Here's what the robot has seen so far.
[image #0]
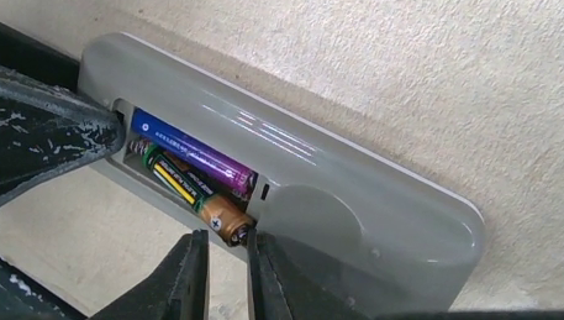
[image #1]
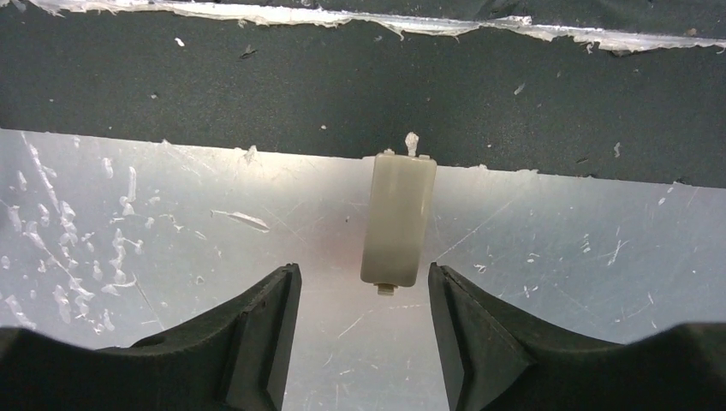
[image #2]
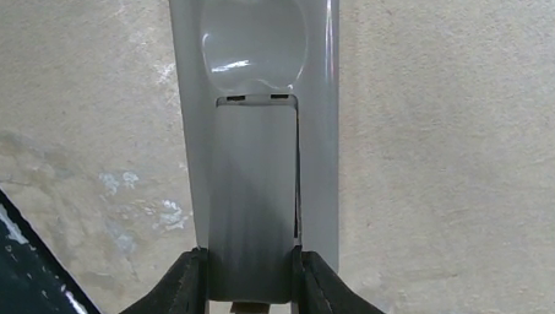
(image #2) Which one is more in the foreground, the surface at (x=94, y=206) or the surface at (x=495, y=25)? From the camera's viewpoint, the closer of the surface at (x=94, y=206) and the surface at (x=495, y=25) is the surface at (x=495, y=25).
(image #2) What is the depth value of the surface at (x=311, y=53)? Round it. Seen from the camera, the surface at (x=311, y=53) lies at a depth of 0.15 meters.
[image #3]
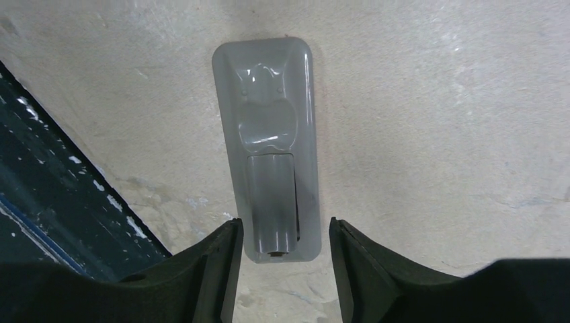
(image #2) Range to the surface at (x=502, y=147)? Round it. The distance between the lens and the surface at (x=502, y=147) is 0.18 meters.
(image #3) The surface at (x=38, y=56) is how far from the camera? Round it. Seen from the camera, the surface at (x=38, y=56) lies at a depth of 0.15 meters.
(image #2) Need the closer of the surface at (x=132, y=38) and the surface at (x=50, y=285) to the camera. For the surface at (x=132, y=38) versus the surface at (x=50, y=285), closer to the camera is the surface at (x=132, y=38).
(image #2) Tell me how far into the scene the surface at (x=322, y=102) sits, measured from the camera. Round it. The surface at (x=322, y=102) has a depth from the camera of 0.16 meters.
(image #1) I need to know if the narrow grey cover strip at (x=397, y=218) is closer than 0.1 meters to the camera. no
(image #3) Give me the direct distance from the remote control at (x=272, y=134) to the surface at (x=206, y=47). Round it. A straight line from the remote control at (x=272, y=134) to the surface at (x=206, y=47) would be 0.06 meters long.
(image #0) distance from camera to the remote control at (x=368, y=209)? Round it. The distance from the camera to the remote control at (x=368, y=209) is 0.14 meters.
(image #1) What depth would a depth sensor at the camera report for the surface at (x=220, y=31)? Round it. Relative to the camera, the surface at (x=220, y=31) sits at a depth of 0.13 meters.
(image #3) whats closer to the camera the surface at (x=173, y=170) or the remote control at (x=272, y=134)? The nearer to the camera, of the surface at (x=173, y=170) and the remote control at (x=272, y=134), is the remote control at (x=272, y=134).
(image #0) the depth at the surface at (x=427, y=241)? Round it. The camera's distance to the surface at (x=427, y=241) comes out to 0.14 meters.
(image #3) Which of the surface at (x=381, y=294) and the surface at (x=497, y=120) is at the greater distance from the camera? Of the surface at (x=381, y=294) and the surface at (x=497, y=120), the one with the larger depth is the surface at (x=497, y=120).
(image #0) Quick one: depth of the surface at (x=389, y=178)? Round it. Measured from the camera, the surface at (x=389, y=178) is 0.14 meters away.
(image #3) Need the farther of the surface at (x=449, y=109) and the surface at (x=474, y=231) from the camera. As for the surface at (x=449, y=109) and the surface at (x=474, y=231), the farther away is the surface at (x=474, y=231).
